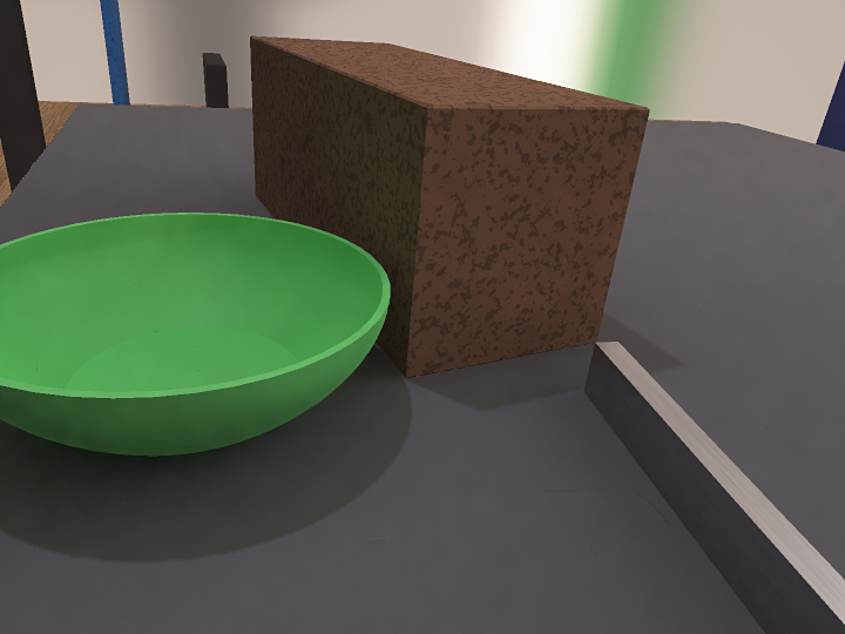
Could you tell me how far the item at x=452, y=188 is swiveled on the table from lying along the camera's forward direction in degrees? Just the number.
28
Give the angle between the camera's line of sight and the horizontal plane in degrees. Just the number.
26
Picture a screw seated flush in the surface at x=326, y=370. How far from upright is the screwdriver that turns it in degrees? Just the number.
79
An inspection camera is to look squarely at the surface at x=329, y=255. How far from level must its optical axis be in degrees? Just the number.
16
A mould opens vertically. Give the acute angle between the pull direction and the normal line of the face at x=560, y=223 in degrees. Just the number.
90
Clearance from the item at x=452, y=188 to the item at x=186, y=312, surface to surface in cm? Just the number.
0.5
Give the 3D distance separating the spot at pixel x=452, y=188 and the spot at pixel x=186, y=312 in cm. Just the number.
11.7
